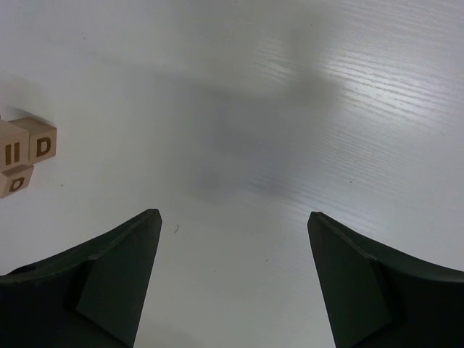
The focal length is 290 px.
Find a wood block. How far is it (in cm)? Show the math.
Location: (42, 134)
Endpoints: (29, 117), (48, 158)
Apparent size = √((48 − 29)² + (158 − 117)²) = 45 px
Physical size ≈ 4.0 cm
Distance from the camera = focal length × physical size ÷ apparent size = 290 × 4.0 ÷ 45 = 25.8 cm
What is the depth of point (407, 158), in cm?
20.4
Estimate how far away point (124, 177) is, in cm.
26.6
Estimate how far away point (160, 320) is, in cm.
33.2
